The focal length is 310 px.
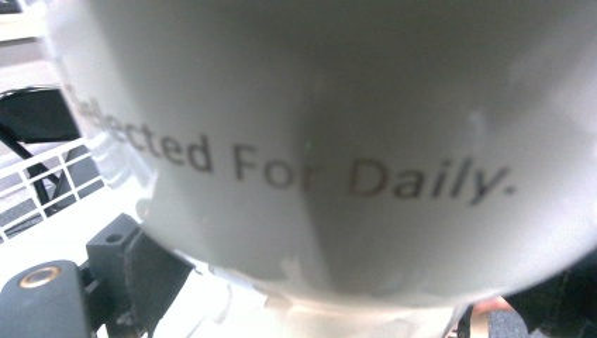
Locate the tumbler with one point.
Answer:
[338, 141]

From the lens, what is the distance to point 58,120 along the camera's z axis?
0.719 metres

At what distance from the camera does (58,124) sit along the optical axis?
28.68 inches

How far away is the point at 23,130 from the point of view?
720 millimetres

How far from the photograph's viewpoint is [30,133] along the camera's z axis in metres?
0.729

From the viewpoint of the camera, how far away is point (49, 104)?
0.684 meters

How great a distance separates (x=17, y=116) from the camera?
0.688 metres
